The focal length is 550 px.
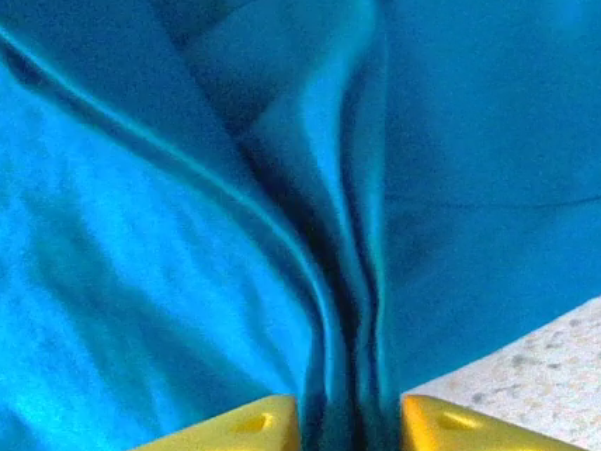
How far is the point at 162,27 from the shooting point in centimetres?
13.1

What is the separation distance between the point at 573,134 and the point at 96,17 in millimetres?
126

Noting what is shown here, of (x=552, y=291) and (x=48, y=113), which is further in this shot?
(x=552, y=291)

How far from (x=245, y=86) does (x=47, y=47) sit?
0.141 feet

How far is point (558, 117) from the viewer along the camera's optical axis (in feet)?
0.481

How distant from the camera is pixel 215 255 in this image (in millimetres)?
135

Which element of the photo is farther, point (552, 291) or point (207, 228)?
point (552, 291)

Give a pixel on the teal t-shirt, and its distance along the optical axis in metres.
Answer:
(340, 299), 0.127 metres

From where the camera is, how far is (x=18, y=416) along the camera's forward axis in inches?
5.96

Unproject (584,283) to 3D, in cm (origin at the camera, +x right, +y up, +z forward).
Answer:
(8.6, -1.7, 16.0)

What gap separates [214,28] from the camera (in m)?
0.130

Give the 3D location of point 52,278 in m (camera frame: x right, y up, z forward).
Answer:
(-0.063, -0.013, 0.144)

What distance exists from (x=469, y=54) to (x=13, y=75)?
0.108 m

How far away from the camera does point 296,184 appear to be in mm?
131

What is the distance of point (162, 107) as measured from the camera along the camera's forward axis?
0.127 metres

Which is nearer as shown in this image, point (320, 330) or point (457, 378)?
point (320, 330)

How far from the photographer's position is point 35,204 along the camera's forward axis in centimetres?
13.9
